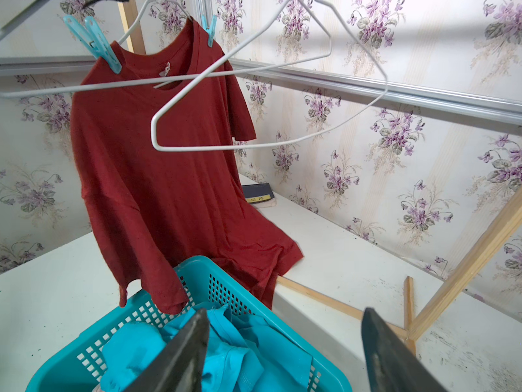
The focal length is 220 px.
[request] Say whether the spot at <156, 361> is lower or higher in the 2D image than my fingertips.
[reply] Lower
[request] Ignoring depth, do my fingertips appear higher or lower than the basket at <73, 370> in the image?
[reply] Higher
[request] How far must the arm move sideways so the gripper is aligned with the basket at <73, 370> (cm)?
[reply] Left by 29.6 cm
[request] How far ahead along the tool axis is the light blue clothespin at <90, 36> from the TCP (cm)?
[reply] 20.4 cm
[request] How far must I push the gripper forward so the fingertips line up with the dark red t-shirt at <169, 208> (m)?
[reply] 0.269 m
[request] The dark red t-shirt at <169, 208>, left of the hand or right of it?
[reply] Left
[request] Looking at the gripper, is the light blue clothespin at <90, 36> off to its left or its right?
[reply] Left
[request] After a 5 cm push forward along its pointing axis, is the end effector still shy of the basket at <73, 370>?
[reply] Yes
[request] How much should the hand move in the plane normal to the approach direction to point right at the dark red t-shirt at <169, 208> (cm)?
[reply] Left by 20.3 cm; down by 10.5 cm
